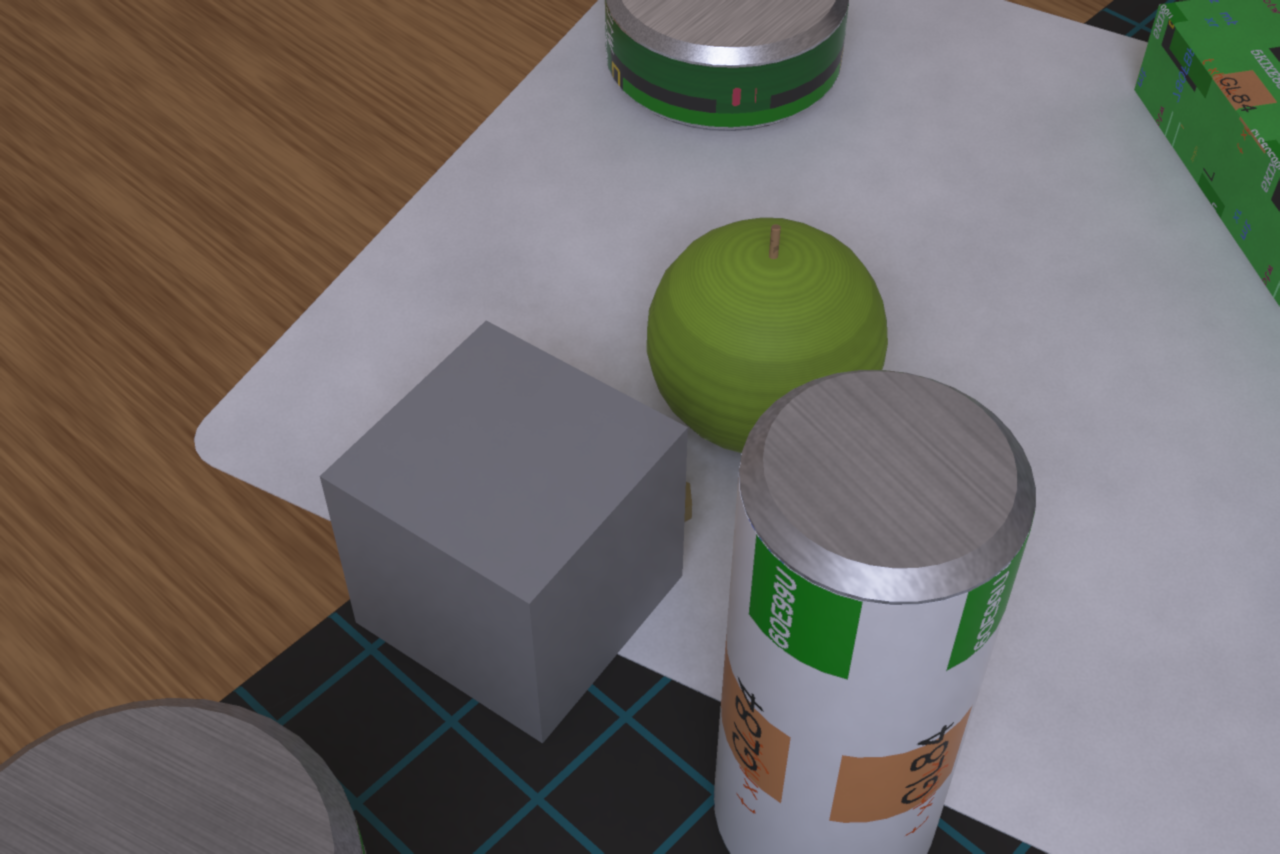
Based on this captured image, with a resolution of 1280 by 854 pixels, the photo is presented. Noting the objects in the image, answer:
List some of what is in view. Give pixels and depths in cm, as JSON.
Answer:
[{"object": "can", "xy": [862, 610], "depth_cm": 27.0}]

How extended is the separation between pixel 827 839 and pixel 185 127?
1.566 m

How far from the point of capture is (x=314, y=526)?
4.561ft

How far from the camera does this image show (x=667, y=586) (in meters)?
0.421

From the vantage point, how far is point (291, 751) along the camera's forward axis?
0.272 meters

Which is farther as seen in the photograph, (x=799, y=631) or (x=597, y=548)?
(x=597, y=548)

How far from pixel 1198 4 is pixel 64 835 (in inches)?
17.58

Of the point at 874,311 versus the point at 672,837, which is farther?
the point at 874,311

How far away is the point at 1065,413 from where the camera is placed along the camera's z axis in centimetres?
46.5

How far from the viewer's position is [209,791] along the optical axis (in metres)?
0.266

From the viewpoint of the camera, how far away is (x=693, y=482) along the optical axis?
1.472ft

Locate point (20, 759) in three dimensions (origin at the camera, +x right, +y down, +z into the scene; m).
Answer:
(-0.106, 0.057, 0.270)

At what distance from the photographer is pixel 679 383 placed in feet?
1.394

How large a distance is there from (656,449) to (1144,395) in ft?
0.572

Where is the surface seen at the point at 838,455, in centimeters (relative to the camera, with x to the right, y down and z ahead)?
(3.5, 0.5, 28.2)

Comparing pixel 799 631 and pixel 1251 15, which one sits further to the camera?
pixel 1251 15

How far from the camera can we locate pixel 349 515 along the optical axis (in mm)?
375

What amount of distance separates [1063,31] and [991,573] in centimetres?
37.3
